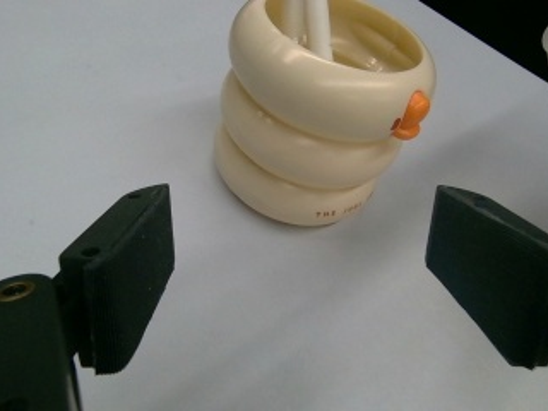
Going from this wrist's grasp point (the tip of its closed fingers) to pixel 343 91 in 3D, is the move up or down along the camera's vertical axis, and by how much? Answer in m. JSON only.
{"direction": "up", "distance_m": 0.052}

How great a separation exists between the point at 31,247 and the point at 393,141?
0.180 meters

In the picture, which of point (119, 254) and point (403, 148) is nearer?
point (119, 254)

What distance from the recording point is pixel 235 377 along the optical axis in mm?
159

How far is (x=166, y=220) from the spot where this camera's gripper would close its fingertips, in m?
0.042

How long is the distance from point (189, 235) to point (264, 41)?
0.340 ft

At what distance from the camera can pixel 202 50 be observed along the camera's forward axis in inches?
12.51

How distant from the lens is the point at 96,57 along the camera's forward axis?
277 millimetres

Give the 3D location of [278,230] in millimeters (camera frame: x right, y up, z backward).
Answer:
(3, -14, -215)

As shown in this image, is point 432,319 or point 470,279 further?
point 432,319

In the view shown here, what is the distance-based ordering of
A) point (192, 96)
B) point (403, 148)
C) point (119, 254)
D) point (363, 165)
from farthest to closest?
1. point (403, 148)
2. point (192, 96)
3. point (363, 165)
4. point (119, 254)

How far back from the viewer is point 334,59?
0.747 ft

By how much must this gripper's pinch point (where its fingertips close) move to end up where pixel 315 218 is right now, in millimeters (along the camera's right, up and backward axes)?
(12, -1, -91)

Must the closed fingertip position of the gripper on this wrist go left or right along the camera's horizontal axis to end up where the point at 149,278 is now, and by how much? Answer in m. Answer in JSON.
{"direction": "left", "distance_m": 0.041}

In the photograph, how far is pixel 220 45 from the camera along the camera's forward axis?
330 millimetres

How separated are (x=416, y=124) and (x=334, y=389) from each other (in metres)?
0.124

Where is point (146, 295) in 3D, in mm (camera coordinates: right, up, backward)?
(-30, -21, -87)

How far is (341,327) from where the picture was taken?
185 mm

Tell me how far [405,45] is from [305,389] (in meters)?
0.178

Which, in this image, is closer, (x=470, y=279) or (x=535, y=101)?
(x=470, y=279)

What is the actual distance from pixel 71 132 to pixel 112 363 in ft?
0.627

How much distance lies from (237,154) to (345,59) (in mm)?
93

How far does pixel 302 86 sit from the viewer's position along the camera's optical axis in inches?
5.96

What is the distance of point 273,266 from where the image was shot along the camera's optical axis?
0.198m

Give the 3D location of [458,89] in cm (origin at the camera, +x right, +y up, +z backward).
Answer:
(19.1, 12.0, -38.2)

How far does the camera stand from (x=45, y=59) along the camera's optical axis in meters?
0.263

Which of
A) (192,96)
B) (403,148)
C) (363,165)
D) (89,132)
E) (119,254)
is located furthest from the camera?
(403,148)
